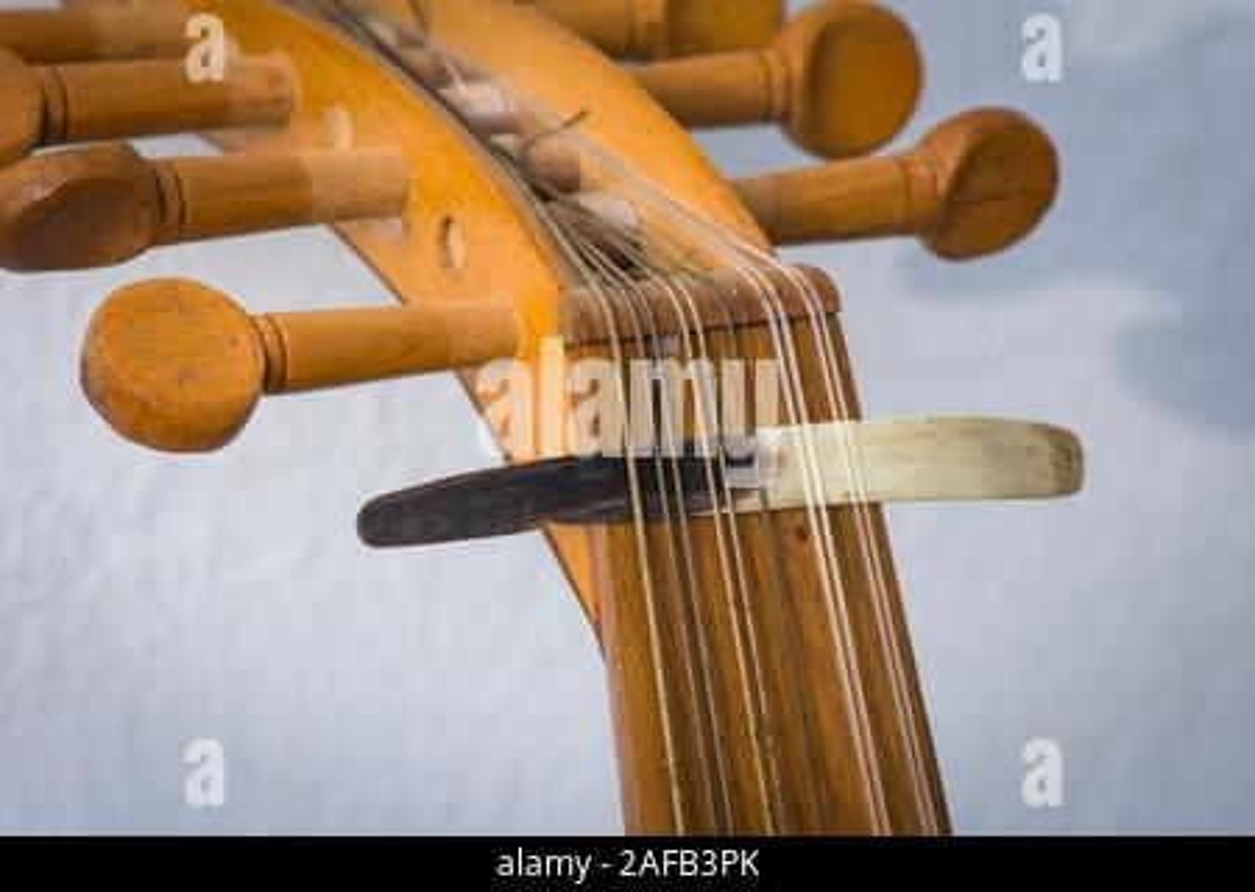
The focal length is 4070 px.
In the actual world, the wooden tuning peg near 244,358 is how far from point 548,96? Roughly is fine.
116 millimetres.
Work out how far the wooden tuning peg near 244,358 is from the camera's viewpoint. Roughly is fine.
543 millimetres.
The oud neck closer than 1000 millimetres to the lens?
Yes.
